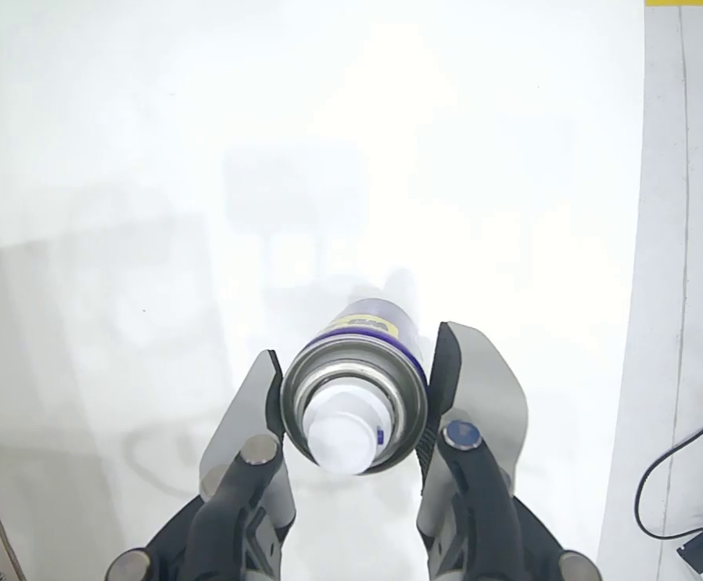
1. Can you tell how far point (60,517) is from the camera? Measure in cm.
about 23.0cm
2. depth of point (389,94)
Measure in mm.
about 190mm
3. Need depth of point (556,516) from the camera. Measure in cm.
about 20.7cm
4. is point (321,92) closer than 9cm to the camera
no
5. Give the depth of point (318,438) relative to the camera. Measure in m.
about 0.083m
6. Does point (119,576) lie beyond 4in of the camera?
no
